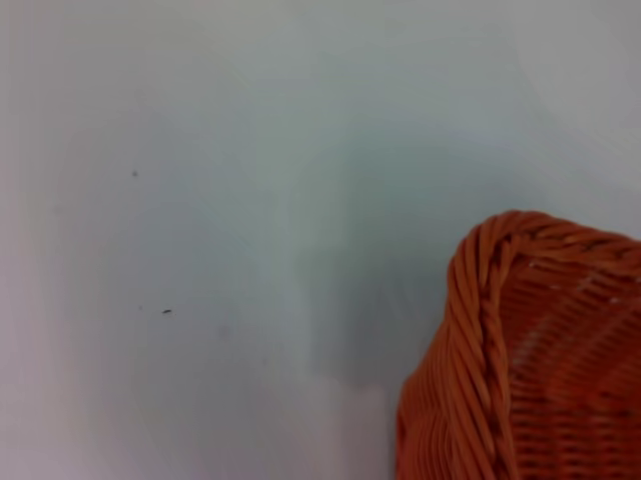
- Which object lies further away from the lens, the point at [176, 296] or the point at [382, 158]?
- The point at [382, 158]
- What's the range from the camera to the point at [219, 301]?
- Approximately 0.279 metres
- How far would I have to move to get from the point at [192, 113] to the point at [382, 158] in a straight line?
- Approximately 0.104 metres
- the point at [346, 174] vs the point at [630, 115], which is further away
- The point at [630, 115]
